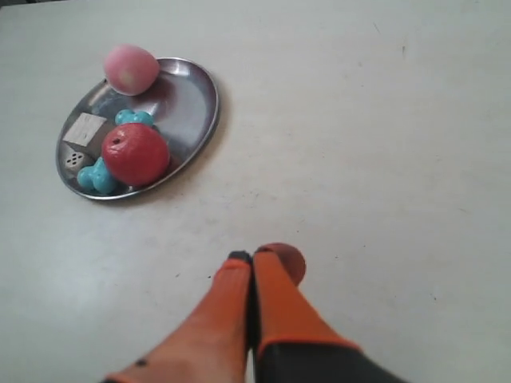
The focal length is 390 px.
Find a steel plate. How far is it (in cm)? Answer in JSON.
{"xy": [192, 96], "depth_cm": 60.6}
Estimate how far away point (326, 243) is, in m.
0.41
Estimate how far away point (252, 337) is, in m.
0.10
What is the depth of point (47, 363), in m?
0.43
